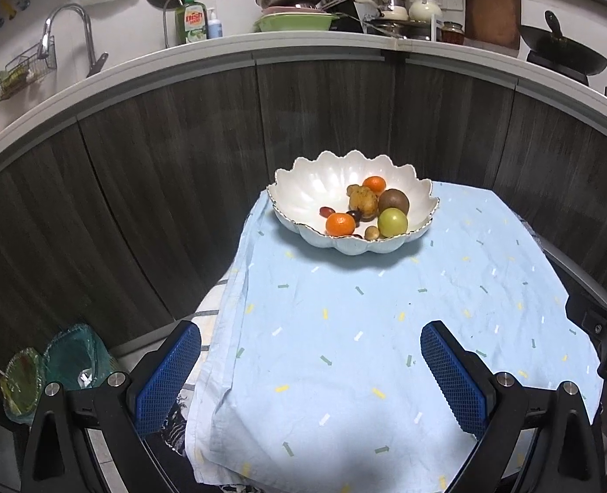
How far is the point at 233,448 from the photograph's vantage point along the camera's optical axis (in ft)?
0.621

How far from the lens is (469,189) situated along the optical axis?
21.36 inches

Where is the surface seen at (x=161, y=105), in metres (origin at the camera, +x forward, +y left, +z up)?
(0.434, 0.288, 0.283)

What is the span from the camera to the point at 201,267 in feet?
2.340

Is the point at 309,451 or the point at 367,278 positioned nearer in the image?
the point at 309,451

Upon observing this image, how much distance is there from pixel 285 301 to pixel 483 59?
662 mm

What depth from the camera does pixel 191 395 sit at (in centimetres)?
24.4

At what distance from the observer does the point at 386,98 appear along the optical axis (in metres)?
0.711

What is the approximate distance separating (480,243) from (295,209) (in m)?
0.340

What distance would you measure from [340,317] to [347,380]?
0.084 meters

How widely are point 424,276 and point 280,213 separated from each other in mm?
228

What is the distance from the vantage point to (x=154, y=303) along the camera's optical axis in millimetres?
685

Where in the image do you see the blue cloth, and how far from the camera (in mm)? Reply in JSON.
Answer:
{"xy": [358, 343], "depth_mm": 293}

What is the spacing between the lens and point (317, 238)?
1.174ft

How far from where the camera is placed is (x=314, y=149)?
695 millimetres

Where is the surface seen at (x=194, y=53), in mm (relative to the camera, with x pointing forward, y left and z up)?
(390, 214, 372)

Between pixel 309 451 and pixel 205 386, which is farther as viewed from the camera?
pixel 205 386
